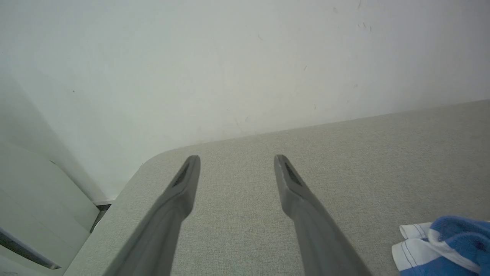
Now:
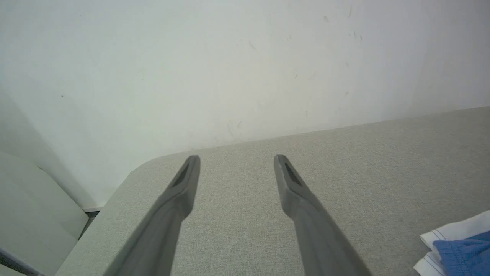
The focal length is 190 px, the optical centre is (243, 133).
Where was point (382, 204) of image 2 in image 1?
[394, 192]
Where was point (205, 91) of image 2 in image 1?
[213, 85]
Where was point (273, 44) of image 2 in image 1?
[282, 36]
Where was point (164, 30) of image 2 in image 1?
[173, 24]
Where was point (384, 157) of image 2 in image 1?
[394, 147]
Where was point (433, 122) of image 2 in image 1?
[444, 112]
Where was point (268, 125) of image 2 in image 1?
[275, 119]
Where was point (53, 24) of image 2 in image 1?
[63, 20]
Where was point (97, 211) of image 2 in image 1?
[108, 205]
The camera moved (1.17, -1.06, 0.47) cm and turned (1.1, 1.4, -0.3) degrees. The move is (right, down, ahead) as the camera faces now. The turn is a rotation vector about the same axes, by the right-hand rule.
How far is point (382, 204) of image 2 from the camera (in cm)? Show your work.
Same point in image 1: (394, 192)
Lens distortion: too large to triangulate
Depth: about 26.2 cm
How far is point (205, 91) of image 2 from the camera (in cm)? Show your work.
Same point in image 1: (213, 85)
Lens distortion: small
With the camera's turn undone = (213, 85) rotated by (-1.1, -1.4, 0.3) degrees = (209, 89)
Disparity in x = 209 - 205 = 4 px, too small to triangulate
Depth: about 59.9 cm
